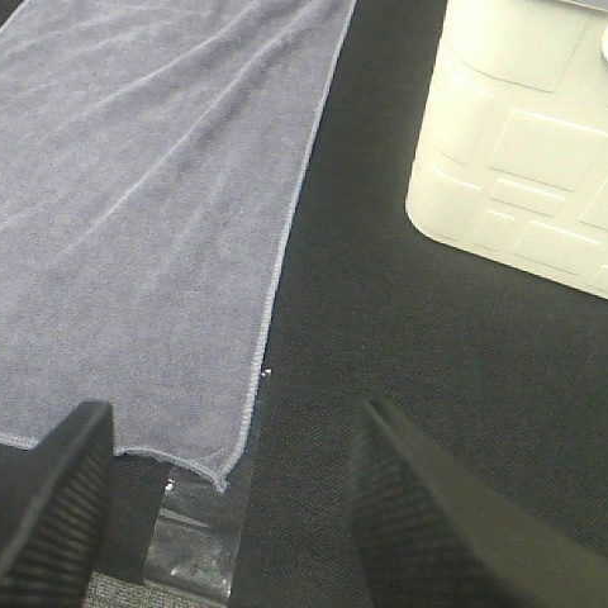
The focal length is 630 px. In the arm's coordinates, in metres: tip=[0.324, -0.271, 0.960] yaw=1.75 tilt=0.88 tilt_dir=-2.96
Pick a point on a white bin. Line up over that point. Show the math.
White bin: pixel (525, 176)
Where the gripper would land: (220, 573)
Offset right in the image ≈ 0.170 m
Offset up in the image ≈ 0.198 m
Image right, in the arm's axes = (cos(yaw), sin(yaw)) = (cos(1.75), sin(1.75)) = (-0.178, 0.984)
Image up, in the arm's axes = (-sin(yaw), cos(yaw)) = (-0.984, -0.178)
Move = offset right × image right + offset up × image up = 0.170 × (-0.178, 0.984) + 0.198 × (-0.984, -0.178) = (-0.225, 0.132) m
Goal = tip + move = (0.324, -0.271) + (-0.225, 0.132) = (0.099, -0.139) m
Distance to move = √((-0.225)² + 0.132²) = 0.261 m
Lined up before moving (within 0.02 m)? 0.261 ≥ 0.02, so no
